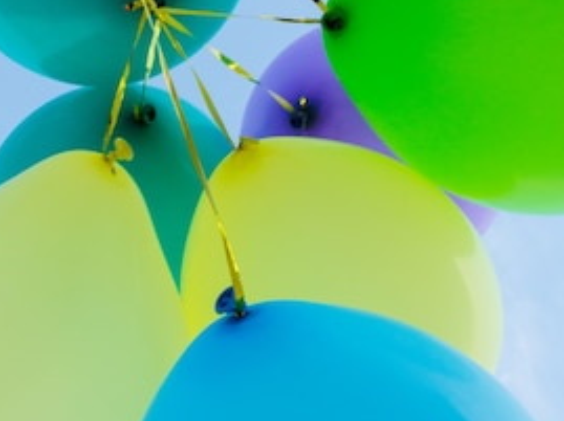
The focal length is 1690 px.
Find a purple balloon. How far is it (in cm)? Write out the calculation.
Location: (319, 107)
Opposite edges: (263, 72), (489, 220)
Apparent size = sqrt((489 - 263)^2 + (220 - 72)^2) = 270 px
Actual size ≈ 23.1 cm
Depth = focal length * actual size / apparent size = 1690 * 23.1 / 270 = 144.6 cm
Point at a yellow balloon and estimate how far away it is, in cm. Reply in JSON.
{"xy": [5, 386], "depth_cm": 109.4}
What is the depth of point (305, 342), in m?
1.00
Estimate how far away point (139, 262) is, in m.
1.16
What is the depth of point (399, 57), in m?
1.18
